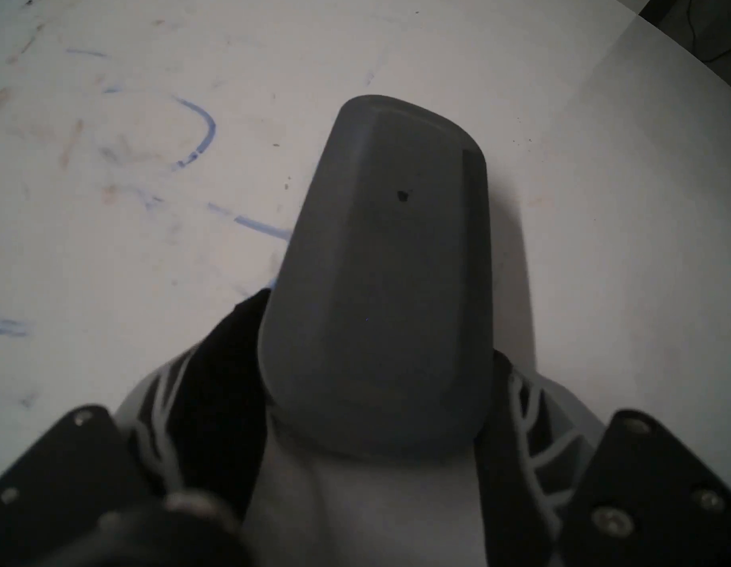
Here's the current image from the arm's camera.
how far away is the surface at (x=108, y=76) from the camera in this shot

The surface at (x=108, y=76) is at a depth of 13.3cm.

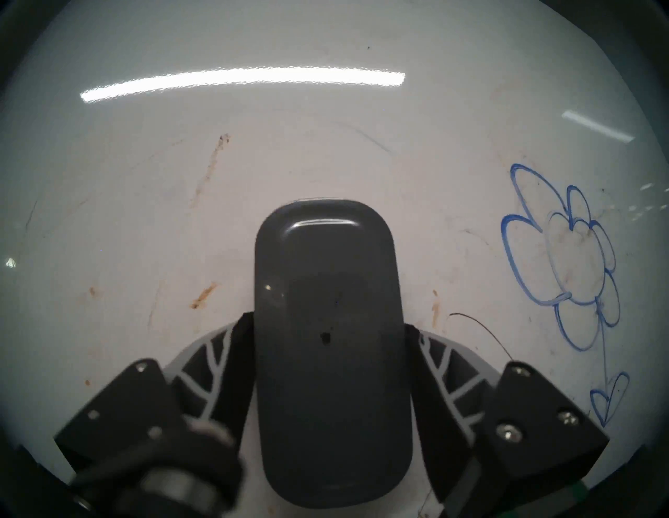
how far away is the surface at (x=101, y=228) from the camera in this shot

The surface at (x=101, y=228) is at a depth of 11.3cm.

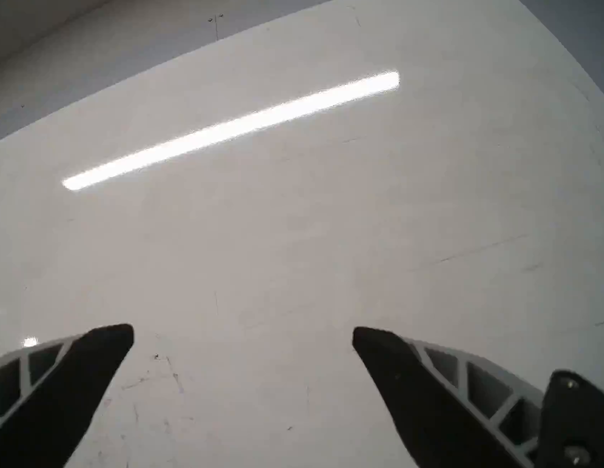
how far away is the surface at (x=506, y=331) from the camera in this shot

The surface at (x=506, y=331) is at a depth of 29.8cm.

